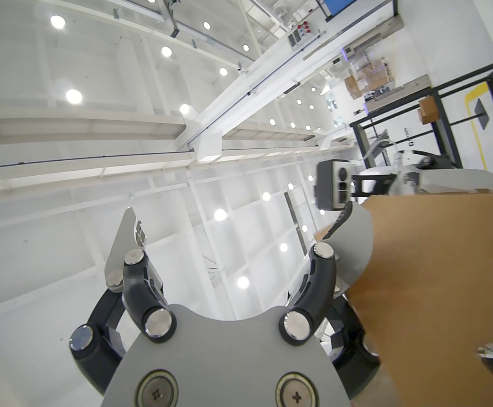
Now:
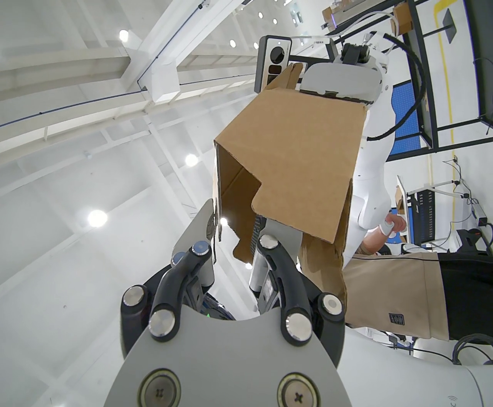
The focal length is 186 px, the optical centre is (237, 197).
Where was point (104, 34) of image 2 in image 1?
[170, 105]
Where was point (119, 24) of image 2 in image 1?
[182, 100]
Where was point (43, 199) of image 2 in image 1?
[80, 228]
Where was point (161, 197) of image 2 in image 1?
[183, 246]
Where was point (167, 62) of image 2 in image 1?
[215, 132]
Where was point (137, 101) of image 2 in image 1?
[184, 159]
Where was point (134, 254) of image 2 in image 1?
hidden
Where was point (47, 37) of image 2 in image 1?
[127, 101]
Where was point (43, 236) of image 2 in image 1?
[67, 262]
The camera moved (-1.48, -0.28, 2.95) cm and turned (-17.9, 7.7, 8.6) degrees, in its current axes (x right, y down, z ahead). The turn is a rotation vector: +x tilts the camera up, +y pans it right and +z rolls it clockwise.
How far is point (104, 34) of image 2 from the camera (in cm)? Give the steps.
Same point in image 1: (170, 105)
Lens distortion: too large to triangulate
Estimated depth ≈ 258.2 cm
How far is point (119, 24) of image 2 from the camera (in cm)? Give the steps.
Same point in image 1: (182, 100)
Lens distortion: too large to triangulate
Estimated depth ≈ 274.3 cm
